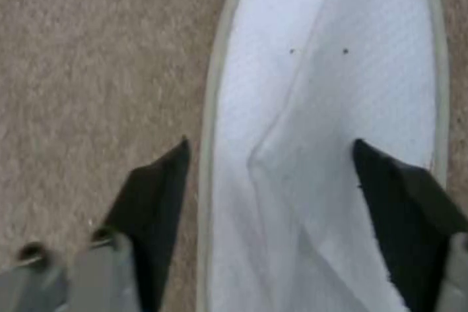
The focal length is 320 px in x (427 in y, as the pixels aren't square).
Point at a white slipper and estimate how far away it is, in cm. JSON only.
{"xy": [282, 190], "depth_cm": 12.8}
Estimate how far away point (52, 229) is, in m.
0.148
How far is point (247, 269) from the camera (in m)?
0.135
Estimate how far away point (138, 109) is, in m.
0.157
